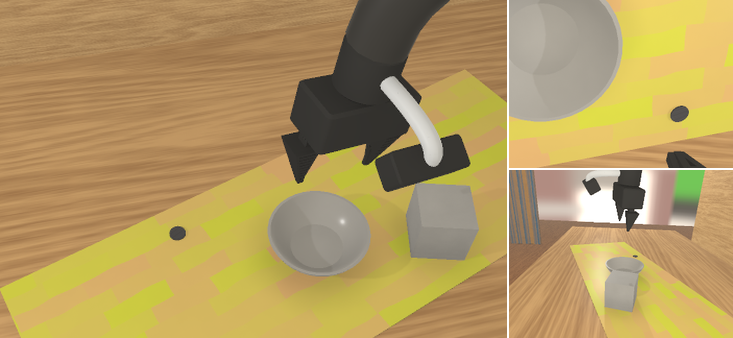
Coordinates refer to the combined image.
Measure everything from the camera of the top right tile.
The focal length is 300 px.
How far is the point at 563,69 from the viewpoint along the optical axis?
23.8 cm

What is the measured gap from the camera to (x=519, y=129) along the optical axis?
0.260 meters

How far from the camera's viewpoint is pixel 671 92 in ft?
0.948

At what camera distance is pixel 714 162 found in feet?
1.182

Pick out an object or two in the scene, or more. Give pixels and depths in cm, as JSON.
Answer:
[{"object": "coin", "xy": [679, 113], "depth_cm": 30.2}, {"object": "bowl", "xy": [541, 46], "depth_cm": 22.4}]

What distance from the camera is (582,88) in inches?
9.25

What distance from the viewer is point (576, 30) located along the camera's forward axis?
22.7cm
